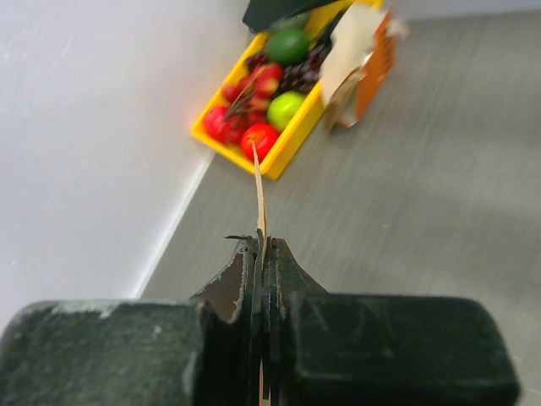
### whats closer to the camera the point at (x=469, y=94) or the point at (x=90, y=249)
The point at (x=469, y=94)

### Tell me how far into the scene the point at (x=85, y=322) sits, measured from the camera. Use centimeters.
3.2 cm

### What's the straight distance from the point at (x=90, y=249) over to the point at (x=154, y=256) in centimeters?
12.6 cm

### How far off is the point at (x=186, y=181) from whoever took this picture in centimeters?
72.6 cm

### How far is the point at (x=139, y=103) from me, looking through this camera in centimeters?
61.3 cm

### Identify the one closer to the camera: the point at (x=521, y=313) or the point at (x=154, y=256).
The point at (x=521, y=313)

